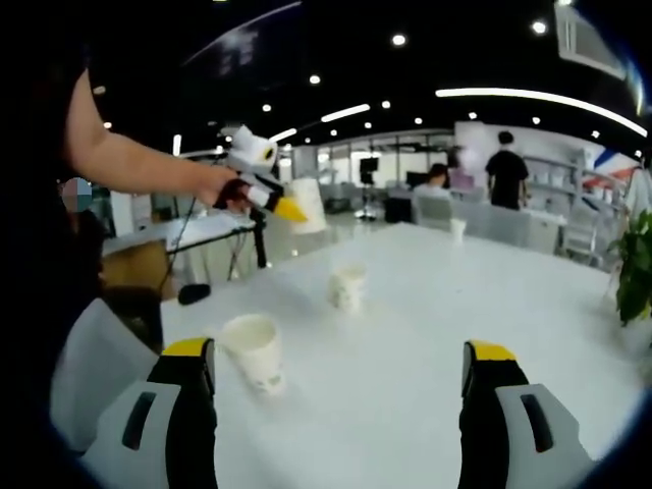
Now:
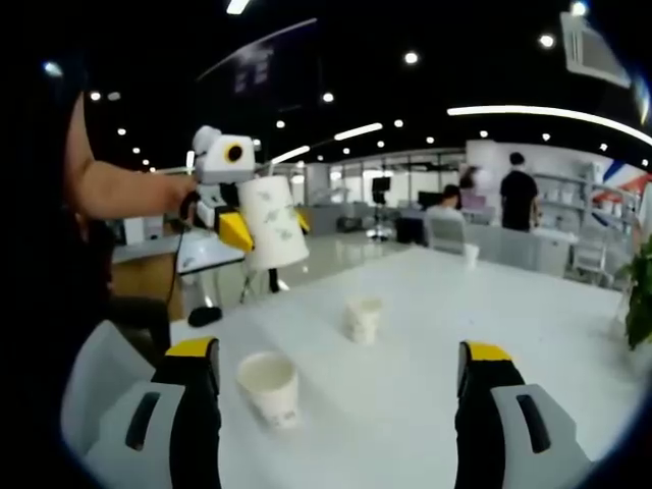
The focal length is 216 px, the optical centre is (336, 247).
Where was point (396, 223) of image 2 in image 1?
[384, 203]
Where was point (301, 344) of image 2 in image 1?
[288, 315]
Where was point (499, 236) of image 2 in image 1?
[488, 214]
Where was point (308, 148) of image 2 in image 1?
[295, 130]
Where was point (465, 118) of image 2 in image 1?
[453, 100]
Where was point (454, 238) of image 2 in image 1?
[443, 217]
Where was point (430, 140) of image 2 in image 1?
[418, 121]
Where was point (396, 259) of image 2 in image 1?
[384, 234]
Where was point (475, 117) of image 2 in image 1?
[463, 99]
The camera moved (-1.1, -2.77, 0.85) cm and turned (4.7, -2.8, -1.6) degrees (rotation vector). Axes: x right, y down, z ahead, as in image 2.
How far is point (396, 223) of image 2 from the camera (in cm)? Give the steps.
Match in image 1: (384, 203)
Lens distortion: small
With the camera's turn undone = (384, 203) rotated by (-4.7, 2.8, 1.6) degrees = (395, 222)
Shift in x = 395 - 396 = -1 px, too small to triangulate
Depth ~ 456.7 cm
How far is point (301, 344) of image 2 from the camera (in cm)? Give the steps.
Match in image 1: (288, 315)
Lens distortion: too large to triangulate
Depth ~ 40.7 cm
